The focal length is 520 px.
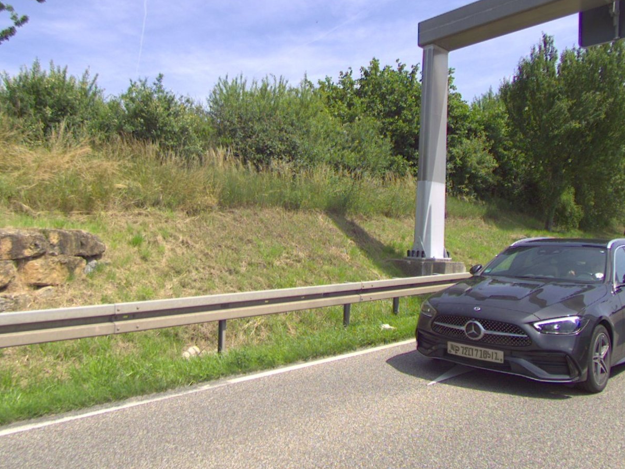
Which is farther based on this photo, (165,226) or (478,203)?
(478,203)

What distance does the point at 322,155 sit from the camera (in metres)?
15.7

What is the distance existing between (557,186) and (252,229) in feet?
53.2

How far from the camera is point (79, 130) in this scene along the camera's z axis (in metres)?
12.1

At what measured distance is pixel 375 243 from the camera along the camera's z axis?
1394cm

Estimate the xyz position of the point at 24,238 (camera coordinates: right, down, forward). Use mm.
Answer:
(-3979, 62, 6811)

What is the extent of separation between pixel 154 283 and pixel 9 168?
3927 millimetres

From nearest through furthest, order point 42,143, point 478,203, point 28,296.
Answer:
point 28,296, point 42,143, point 478,203

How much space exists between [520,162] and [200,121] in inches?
719

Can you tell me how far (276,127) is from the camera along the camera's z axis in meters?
15.4

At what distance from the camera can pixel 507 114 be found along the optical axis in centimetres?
2785

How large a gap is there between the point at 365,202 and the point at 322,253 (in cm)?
447

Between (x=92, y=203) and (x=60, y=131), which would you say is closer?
(x=92, y=203)

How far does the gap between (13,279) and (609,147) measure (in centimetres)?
2242

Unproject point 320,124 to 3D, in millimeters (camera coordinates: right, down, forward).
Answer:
(247, -3434, 16924)

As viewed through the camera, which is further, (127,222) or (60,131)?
(60,131)

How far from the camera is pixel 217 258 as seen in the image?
987cm

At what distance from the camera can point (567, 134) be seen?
2150 cm

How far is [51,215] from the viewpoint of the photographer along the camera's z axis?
8.92 meters

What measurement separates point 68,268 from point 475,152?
1792 centimetres

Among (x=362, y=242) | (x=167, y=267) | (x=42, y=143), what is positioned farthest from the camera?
(x=362, y=242)

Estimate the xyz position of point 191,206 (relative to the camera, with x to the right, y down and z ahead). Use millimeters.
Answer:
(-2648, -581, 11101)

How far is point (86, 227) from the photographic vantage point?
876 cm
